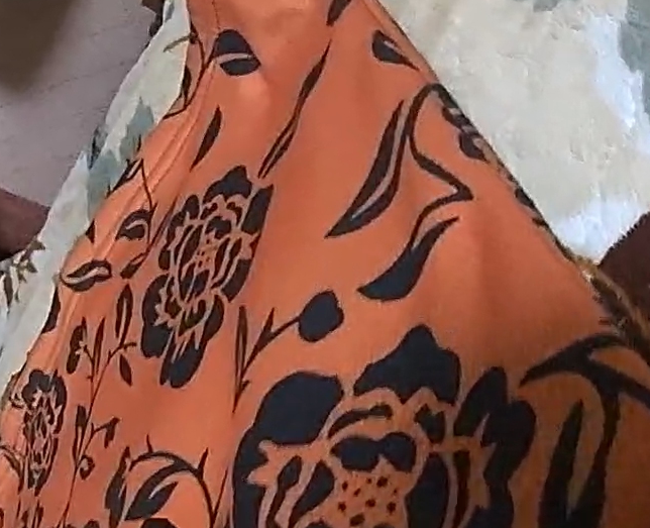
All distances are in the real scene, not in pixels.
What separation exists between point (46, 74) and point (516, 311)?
0.484 meters

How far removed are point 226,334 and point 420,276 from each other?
7.4 centimetres

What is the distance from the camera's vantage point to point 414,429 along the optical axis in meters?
0.095

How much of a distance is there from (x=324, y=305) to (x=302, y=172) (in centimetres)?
4.6

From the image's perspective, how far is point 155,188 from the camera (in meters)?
0.257

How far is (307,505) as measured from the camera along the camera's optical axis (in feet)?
0.338

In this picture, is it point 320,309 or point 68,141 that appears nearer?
point 320,309

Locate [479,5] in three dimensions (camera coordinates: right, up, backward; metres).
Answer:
(0.044, 0.075, -0.164)

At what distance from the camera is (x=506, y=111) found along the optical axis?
5.72 inches

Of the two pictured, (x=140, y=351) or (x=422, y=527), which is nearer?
(x=422, y=527)

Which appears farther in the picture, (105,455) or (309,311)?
(105,455)

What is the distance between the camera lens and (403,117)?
128mm

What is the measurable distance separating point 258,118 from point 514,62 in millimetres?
92

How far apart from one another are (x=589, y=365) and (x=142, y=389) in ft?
0.526

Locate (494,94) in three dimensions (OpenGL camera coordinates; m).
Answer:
(0.043, 0.044, -0.150)

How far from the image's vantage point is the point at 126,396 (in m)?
0.213

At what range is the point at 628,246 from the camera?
108 mm

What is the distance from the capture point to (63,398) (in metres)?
0.282

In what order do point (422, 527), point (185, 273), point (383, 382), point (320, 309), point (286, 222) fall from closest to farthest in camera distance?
point (422, 527)
point (383, 382)
point (320, 309)
point (286, 222)
point (185, 273)

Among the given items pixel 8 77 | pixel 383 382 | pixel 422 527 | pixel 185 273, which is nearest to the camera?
pixel 422 527

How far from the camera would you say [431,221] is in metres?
0.110

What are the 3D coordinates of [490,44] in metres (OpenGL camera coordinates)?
(0.044, 0.060, -0.156)

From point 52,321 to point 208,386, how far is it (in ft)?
0.581
